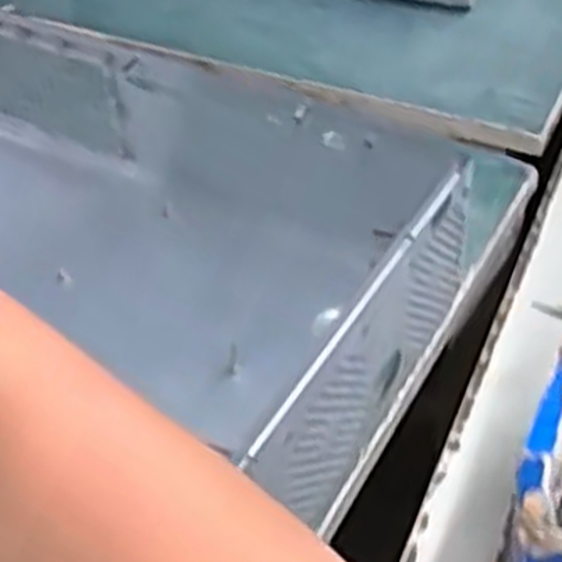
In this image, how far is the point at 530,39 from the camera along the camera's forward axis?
2.757 feet

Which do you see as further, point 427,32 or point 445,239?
point 427,32

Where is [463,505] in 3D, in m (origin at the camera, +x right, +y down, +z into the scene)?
(0.095, 0.116, 0.537)

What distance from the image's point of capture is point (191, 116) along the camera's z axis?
2.166 ft

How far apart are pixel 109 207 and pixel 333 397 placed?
32.1cm

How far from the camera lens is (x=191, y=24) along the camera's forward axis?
0.937m

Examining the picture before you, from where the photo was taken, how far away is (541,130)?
0.745m

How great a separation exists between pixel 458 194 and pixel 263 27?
1.259ft

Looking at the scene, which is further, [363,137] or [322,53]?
[322,53]

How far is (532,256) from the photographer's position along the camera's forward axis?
63.7 cm

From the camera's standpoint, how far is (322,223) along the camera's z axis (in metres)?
0.669

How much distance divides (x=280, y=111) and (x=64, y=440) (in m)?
0.410

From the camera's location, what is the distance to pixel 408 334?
1.789ft

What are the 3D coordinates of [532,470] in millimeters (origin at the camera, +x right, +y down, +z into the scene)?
(101, 75, 414)

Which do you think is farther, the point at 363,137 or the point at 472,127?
the point at 472,127

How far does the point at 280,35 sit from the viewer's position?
2.826 ft

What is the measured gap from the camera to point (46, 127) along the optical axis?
2.393ft

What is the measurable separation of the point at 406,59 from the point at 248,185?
0.244 meters

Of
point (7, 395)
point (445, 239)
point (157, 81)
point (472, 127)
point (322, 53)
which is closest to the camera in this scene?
point (7, 395)

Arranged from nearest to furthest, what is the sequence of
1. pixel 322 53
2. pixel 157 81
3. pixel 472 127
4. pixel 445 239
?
pixel 445 239, pixel 157 81, pixel 472 127, pixel 322 53

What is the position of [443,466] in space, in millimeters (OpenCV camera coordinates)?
(83, 94, 527)

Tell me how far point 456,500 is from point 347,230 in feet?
0.649

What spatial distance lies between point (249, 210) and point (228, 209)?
0.016 m
